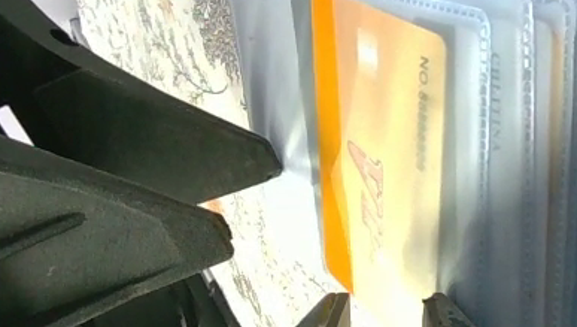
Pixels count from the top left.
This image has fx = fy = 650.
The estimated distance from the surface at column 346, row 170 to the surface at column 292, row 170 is 3.7 centimeters.
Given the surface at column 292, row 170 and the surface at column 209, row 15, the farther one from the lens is the surface at column 209, row 15.
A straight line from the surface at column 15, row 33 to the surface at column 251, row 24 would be 7.1 centimeters long.
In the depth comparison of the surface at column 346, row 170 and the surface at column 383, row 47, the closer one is the surface at column 383, row 47.
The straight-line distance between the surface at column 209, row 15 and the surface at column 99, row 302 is 14.6 centimeters.
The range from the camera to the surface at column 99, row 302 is 16.8 centimeters.
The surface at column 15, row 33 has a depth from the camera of 21.2 centimeters.
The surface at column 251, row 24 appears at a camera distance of 20.0 centimeters.
